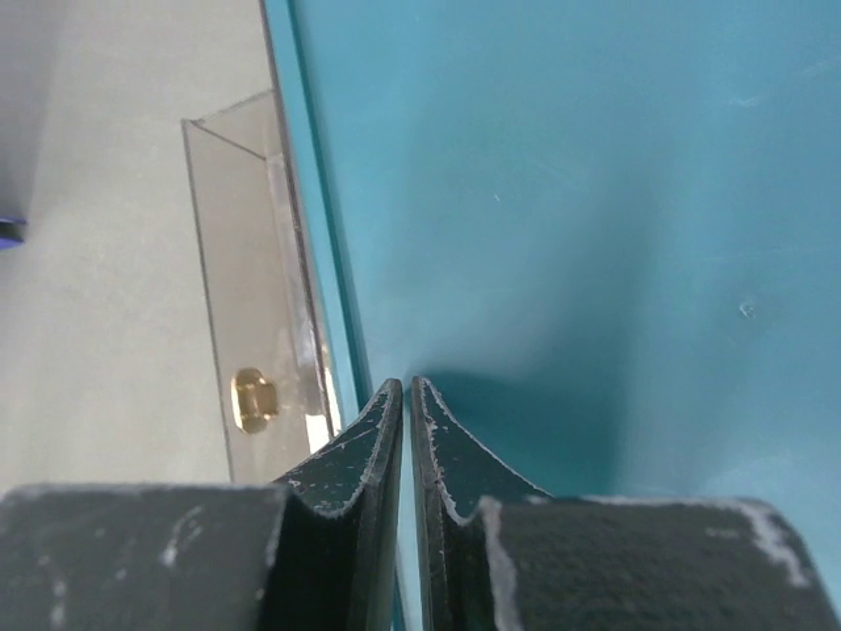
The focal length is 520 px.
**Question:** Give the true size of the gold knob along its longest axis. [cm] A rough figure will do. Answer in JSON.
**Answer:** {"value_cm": 4}

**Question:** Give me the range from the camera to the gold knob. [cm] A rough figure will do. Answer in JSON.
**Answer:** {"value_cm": 30}

